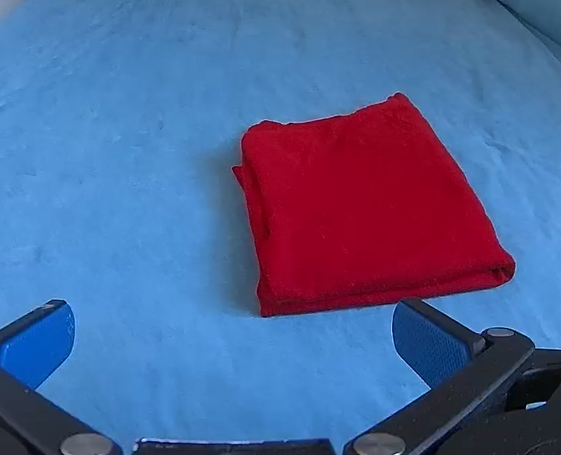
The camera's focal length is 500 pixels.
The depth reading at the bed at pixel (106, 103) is 0.671 m.
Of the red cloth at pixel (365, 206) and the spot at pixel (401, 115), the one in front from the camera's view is the red cloth at pixel (365, 206).
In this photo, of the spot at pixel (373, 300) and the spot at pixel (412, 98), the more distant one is the spot at pixel (412, 98).
